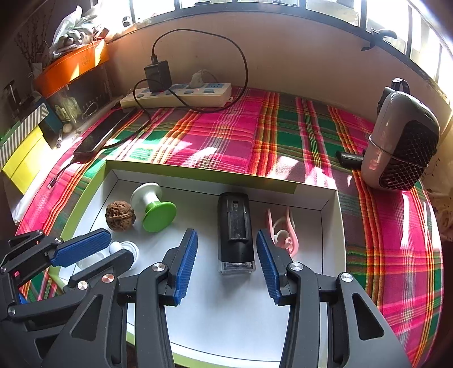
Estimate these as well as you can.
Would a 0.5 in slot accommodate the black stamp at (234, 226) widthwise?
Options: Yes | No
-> No
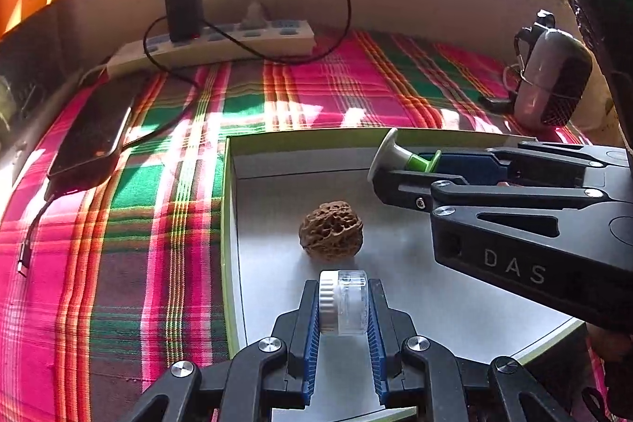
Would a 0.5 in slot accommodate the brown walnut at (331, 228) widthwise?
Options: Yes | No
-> No
